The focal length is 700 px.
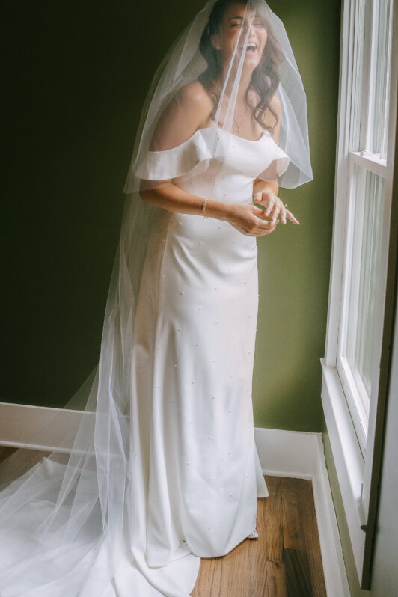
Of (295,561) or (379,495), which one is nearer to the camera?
(379,495)

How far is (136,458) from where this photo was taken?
2.29 m

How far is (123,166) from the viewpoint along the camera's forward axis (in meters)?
2.69

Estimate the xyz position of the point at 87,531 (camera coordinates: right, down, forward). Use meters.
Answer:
(-0.37, 0.77, 2.32)

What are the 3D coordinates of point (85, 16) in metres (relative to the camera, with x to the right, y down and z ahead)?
(-0.43, -1.06, 2.59)

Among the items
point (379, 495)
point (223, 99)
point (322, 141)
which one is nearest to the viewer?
point (379, 495)

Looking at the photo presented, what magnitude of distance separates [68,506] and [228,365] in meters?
0.76

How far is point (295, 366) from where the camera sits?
280cm

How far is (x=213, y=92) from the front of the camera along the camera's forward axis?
81.4 inches

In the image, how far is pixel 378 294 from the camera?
1506 mm

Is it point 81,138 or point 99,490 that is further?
point 81,138

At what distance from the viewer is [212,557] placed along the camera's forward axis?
7.73 ft

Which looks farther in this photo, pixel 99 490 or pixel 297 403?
pixel 297 403

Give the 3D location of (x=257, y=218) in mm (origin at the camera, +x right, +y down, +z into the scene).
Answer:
(175, -237, 2066)

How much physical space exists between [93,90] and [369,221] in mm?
1173

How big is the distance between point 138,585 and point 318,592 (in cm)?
56

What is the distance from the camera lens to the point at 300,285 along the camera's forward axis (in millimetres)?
2724

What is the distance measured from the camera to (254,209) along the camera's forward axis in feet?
6.90

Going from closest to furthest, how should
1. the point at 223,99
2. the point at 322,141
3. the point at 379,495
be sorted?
the point at 379,495 → the point at 223,99 → the point at 322,141

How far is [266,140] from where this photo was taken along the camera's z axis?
2149 mm

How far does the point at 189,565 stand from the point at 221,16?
172 cm

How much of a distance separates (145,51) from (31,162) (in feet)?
2.07

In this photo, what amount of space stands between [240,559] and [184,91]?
1531 millimetres
